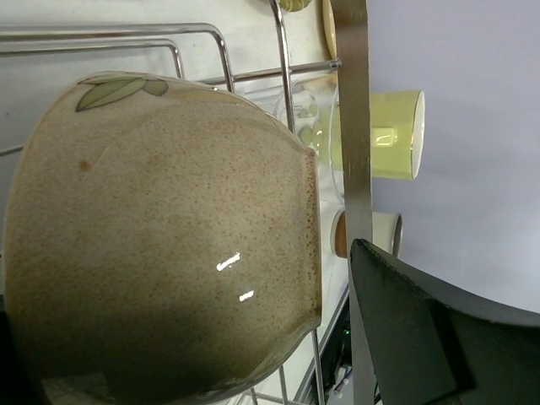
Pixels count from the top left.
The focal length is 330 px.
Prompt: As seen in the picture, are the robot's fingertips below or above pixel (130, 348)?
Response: The robot's fingertips appear above pixel (130, 348) in the picture.

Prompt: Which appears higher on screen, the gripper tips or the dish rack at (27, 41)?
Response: The dish rack at (27, 41) is higher in the frame.

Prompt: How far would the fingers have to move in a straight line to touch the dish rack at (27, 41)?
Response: The gap between the jaw tips and the dish rack is about 12.1 cm.

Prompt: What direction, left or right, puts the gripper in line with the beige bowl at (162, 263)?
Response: To reach the beige bowl at (162, 263), the hand has to go left.

